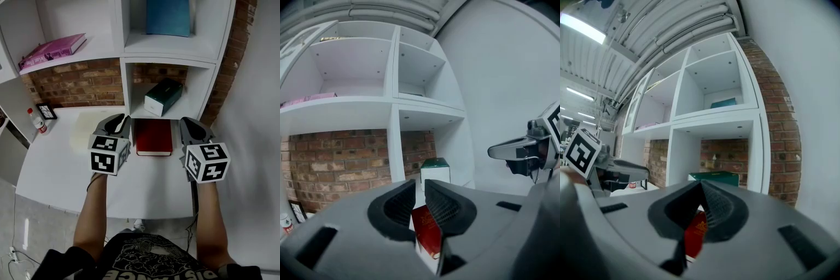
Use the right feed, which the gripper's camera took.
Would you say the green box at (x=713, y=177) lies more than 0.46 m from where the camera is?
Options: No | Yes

No

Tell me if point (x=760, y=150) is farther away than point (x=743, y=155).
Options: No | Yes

No

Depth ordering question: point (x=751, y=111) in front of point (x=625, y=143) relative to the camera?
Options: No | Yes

Yes

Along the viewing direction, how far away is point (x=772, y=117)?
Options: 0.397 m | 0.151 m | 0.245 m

0.397 m

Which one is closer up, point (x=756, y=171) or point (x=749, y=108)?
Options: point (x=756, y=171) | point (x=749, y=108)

point (x=756, y=171)

